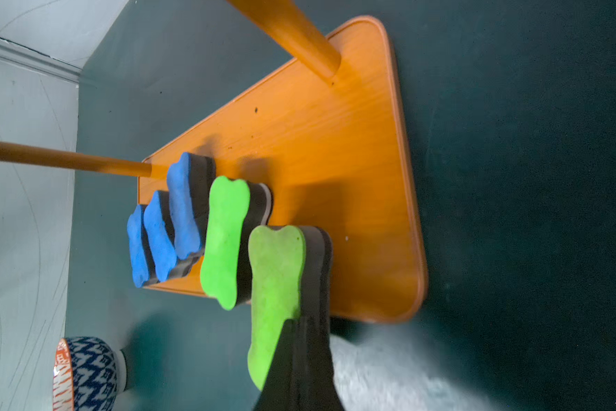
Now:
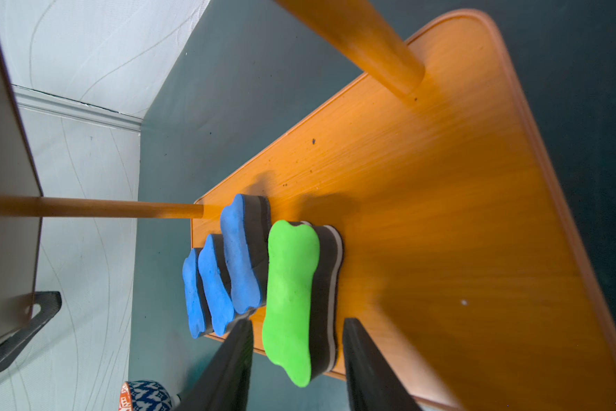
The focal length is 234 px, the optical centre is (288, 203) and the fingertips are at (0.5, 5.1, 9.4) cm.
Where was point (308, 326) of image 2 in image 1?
[237, 262]
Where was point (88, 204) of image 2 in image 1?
[18, 149]
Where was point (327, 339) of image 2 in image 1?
[251, 275]
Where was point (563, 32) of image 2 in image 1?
[423, 47]
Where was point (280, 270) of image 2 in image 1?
[218, 218]
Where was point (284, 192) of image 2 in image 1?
[228, 154]
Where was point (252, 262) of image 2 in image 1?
[195, 214]
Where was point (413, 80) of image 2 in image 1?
[331, 67]
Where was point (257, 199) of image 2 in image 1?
[203, 159]
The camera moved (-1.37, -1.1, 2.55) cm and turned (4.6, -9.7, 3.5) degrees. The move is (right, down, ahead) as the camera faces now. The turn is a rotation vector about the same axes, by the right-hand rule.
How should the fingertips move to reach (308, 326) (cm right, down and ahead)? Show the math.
Same point in image 1: (237, 262)
Lens distortion: small
Without the rotation = (237, 262) rotated by (-4.6, 9.7, -3.5) degrees = (281, 283)
Shift in y = 283 - 326 = -43 px
Pixels from centre = 283 - 203 = 80 px
Depth = (focal length * move down - pixels from centre * move ahead) / shift = (234 * (-1.1) - 80 * 2.55) / (-43) = (-257.4 - 204) / (-43) = -461.4 / (-43) = 10.7 cm
Right of the camera ~ 0.9 cm
Down from the camera ~ 5.3 cm
Offset = (right, down, depth) - fingertips = (0.9, 5.3, 10.7) - (0.5, 5.1, 9.4) = (0.4, 0.2, 1.3) cm
Between the fingers? maybe
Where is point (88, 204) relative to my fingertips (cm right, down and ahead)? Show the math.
Same point in image 1: (18, 149)
Lens distortion: small, but non-square pixels can throw off triangulation
Estimated depth ~ 19.4 cm
Right of the camera = (x - centre x) * depth / focal length = (88 - 288) * 19.4 / 234 = -16.6 cm
Down from the camera = (y - centre y) * depth / focal length = (204 - 203) * 19.4 / 234 = 0.1 cm
Offset = (right, down, depth) - fingertips = (-16.6, 0.1, 19.4) - (0.5, 5.1, 9.4) = (-17.1, -5.0, 10.0) cm
Between the fingers? no
